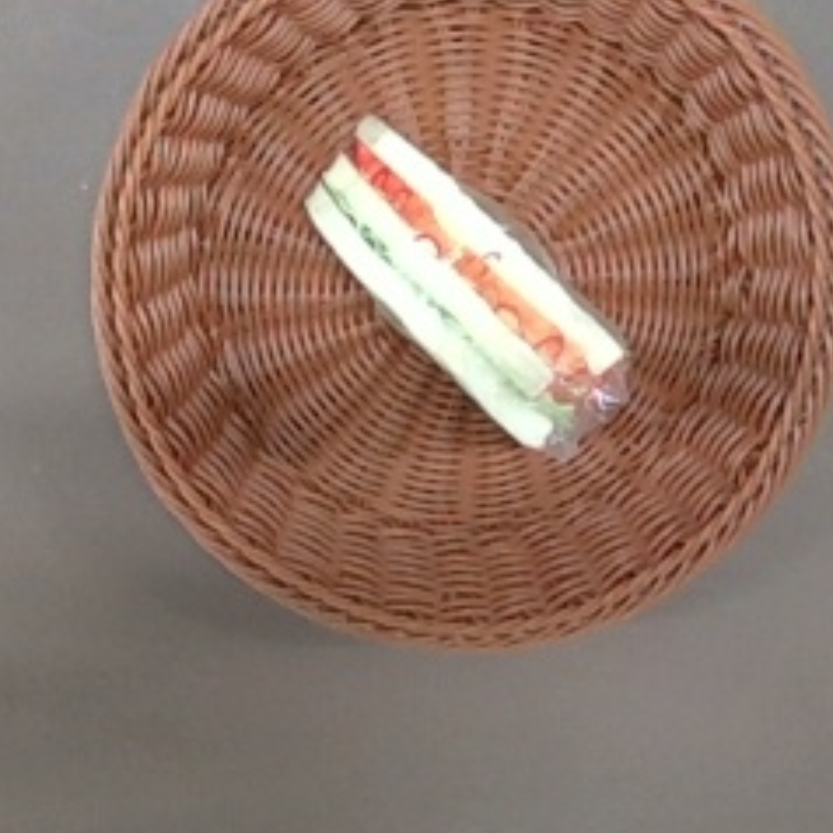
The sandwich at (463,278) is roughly 5.1 cm across.
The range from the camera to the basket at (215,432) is 56.6 cm.
